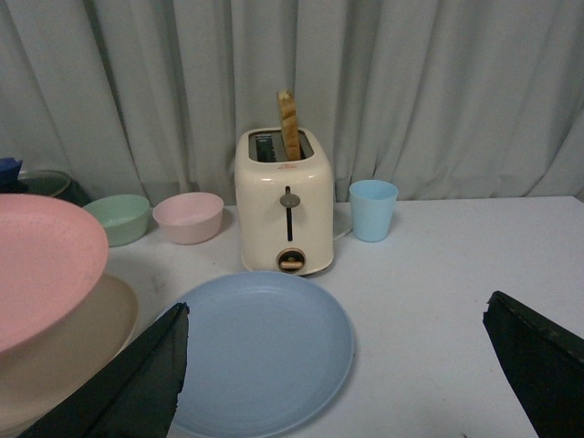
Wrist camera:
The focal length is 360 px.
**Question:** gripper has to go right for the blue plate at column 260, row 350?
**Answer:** no

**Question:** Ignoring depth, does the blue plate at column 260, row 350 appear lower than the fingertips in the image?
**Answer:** yes

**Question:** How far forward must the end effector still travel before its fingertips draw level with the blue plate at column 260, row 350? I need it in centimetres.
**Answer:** about 20.3 cm

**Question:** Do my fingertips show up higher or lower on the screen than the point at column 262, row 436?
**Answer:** higher

